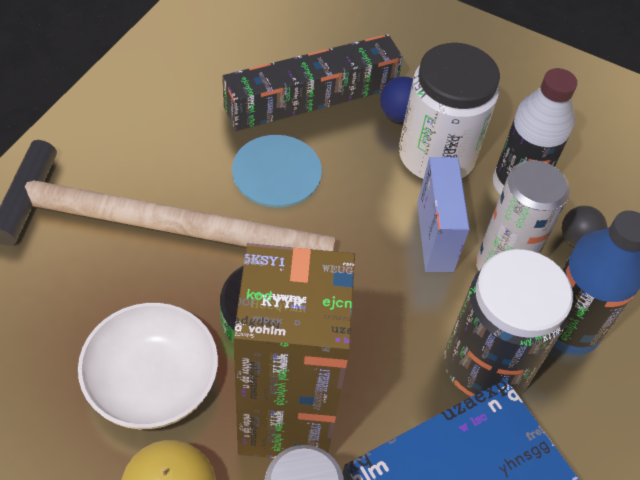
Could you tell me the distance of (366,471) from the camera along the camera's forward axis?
0.648m

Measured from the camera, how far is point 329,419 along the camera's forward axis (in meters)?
0.642

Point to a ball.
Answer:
(396, 98)

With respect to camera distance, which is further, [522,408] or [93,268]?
[93,268]

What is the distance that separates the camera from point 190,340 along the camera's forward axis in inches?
29.92

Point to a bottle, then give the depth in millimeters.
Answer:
(539, 125), 797 millimeters

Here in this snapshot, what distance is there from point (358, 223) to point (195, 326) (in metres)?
0.202

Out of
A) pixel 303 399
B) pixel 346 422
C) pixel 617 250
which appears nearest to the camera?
pixel 303 399

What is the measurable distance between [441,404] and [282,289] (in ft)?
0.834

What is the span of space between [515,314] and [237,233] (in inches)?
11.17

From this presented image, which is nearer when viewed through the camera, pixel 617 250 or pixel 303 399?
pixel 303 399

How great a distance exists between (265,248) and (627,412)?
38.4 cm

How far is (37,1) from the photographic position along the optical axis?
85.82 inches

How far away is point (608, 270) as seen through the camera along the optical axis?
2.272 feet

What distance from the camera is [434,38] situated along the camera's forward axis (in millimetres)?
1014

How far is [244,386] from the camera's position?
0.605 meters

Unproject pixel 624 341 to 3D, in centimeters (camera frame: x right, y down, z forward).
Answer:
(28.2, 9.4, 80.2)

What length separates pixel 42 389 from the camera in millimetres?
739

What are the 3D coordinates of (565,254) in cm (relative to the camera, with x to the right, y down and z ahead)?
(24.2, 1.4, 85.3)
